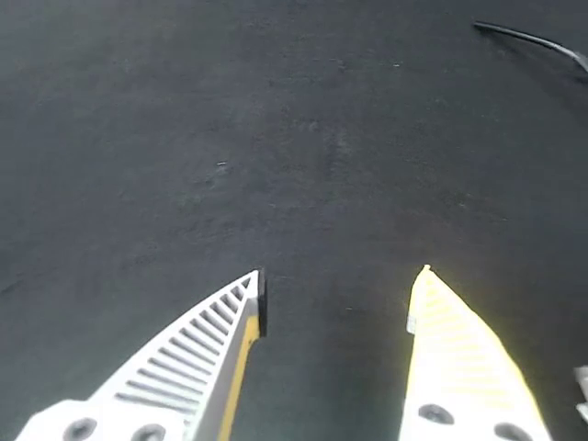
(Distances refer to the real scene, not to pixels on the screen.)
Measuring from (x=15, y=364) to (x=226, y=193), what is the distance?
0.386ft

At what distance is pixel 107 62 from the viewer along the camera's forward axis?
0.244 metres

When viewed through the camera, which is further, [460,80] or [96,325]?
[460,80]

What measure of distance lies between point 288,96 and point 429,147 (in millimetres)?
80

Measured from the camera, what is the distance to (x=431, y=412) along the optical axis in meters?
0.078

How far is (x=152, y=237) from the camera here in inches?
7.85

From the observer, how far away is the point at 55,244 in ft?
0.654

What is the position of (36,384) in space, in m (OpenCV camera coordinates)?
(-0.103, 0.070, 0.175)

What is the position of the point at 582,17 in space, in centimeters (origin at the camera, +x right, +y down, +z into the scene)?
(18.3, -12.2, 25.3)

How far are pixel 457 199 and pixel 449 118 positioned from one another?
4.8 cm

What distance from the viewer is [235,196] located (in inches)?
8.15

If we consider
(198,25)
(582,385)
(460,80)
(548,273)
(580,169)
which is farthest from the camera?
(198,25)

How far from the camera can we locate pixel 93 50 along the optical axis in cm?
24.8

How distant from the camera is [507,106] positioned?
226 millimetres

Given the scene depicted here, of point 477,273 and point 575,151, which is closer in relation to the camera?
point 477,273

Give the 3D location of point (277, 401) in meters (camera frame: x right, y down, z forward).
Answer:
(-0.003, 0.075, 0.169)

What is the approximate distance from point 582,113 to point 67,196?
0.893ft

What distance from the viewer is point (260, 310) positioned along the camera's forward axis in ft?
0.387

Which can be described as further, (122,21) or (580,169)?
(122,21)

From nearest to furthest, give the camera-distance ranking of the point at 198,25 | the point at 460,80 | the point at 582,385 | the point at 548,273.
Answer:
the point at 582,385, the point at 548,273, the point at 460,80, the point at 198,25

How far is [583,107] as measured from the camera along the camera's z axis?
0.225m

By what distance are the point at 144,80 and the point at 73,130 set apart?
0.158ft

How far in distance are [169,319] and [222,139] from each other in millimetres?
95
